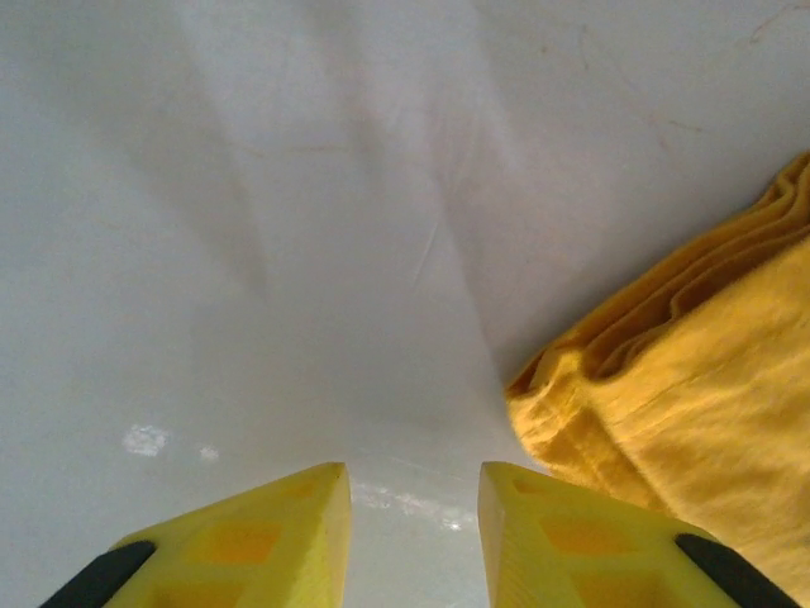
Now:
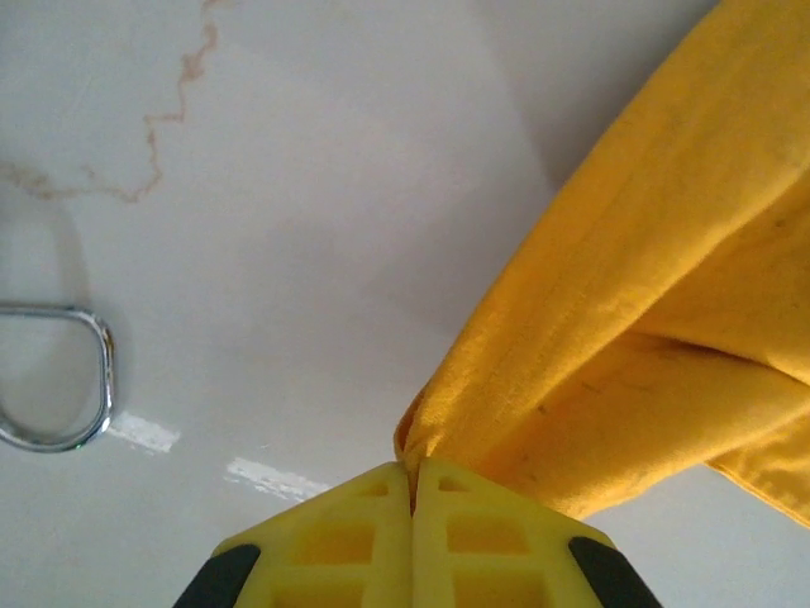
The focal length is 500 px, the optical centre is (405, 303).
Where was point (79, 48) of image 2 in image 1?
out of view
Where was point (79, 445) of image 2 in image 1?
out of view
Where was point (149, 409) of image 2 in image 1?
out of view
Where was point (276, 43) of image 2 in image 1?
out of view
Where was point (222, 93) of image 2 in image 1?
out of view
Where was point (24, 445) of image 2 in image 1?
out of view
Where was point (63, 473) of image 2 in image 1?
out of view
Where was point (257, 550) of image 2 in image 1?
on the gripper
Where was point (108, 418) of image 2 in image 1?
out of view
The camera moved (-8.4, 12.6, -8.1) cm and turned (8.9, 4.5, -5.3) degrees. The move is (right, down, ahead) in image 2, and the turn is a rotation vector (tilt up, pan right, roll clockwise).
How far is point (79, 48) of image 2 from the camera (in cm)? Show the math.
In image 1: out of view, so can't triangulate
Estimated depth ≈ 14.3 cm
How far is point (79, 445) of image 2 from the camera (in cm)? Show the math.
In image 1: out of view, so can't triangulate
Estimated depth ≈ 15.1 cm
